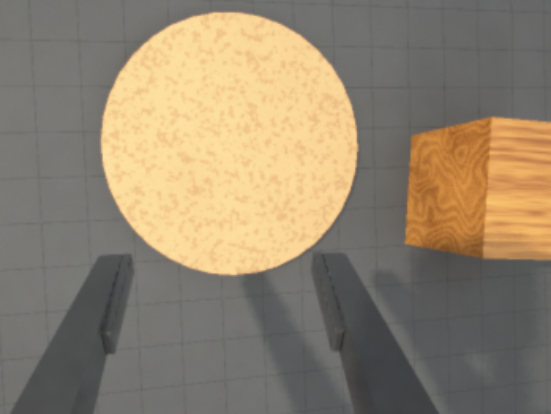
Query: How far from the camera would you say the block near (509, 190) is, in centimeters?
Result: It's roughly 16.1 centimeters from the lens.
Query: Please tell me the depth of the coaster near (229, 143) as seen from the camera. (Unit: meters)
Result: I'd say 0.177 meters.
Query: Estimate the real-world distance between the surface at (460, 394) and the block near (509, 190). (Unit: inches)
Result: Around 4.0 inches, point to point.
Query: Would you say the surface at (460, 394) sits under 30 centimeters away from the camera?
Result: yes
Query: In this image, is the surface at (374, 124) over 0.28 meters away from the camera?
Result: no
